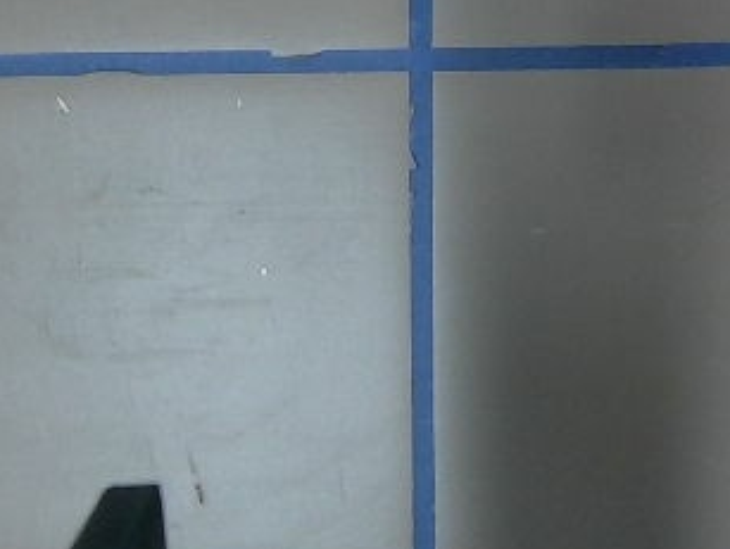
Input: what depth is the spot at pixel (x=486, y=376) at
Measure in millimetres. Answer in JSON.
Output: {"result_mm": 490}
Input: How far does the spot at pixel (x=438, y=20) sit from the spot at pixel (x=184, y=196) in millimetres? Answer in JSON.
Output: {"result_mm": 132}
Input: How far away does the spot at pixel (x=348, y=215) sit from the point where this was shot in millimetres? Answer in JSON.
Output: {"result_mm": 480}
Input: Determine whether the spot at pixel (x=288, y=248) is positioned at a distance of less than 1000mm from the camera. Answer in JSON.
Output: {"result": true}
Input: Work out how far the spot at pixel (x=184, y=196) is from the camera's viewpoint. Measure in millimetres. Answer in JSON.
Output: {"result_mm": 483}
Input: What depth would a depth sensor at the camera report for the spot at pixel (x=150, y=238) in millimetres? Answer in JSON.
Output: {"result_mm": 488}
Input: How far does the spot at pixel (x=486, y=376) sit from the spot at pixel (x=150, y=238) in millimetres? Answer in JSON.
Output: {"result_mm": 158}
